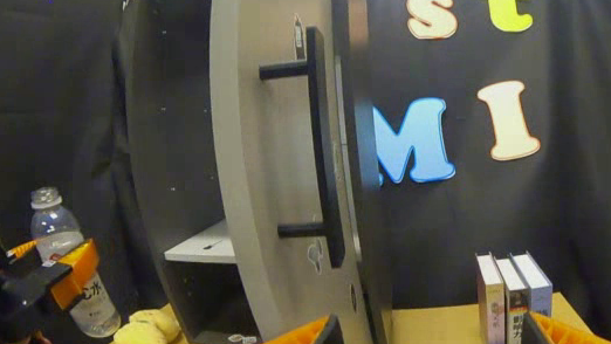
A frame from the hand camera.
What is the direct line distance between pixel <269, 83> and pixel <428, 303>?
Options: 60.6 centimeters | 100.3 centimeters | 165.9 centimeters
100.3 centimeters
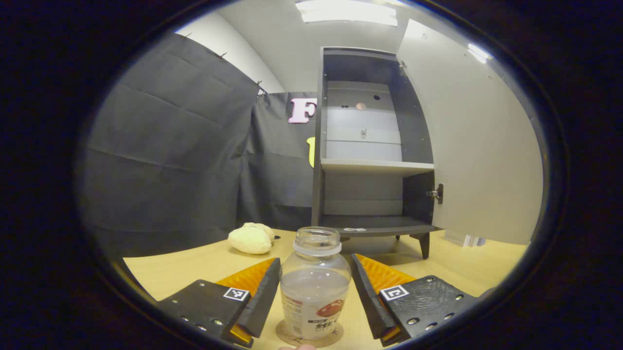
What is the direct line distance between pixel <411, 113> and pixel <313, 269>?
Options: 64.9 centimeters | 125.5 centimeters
64.9 centimeters
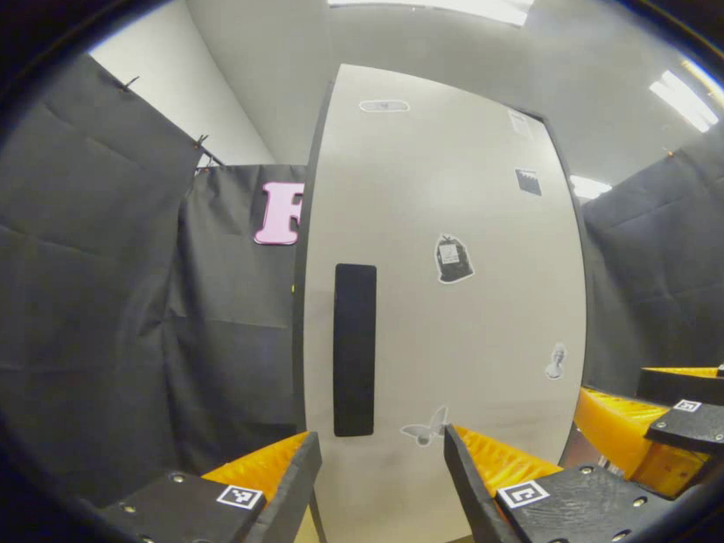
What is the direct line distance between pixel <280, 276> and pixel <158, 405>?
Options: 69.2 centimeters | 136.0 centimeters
69.2 centimeters
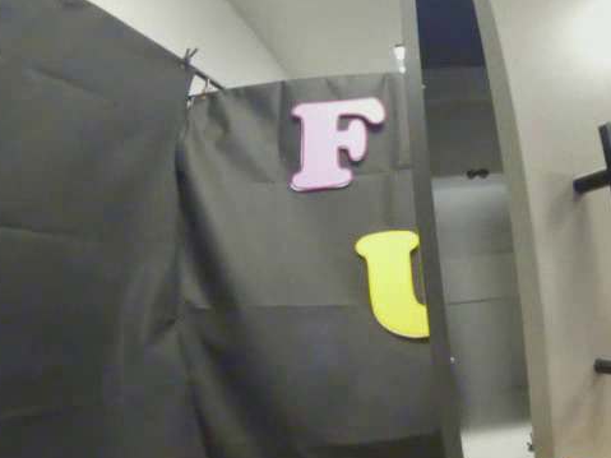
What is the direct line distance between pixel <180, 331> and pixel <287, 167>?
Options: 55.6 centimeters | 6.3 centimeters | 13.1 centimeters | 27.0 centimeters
55.6 centimeters
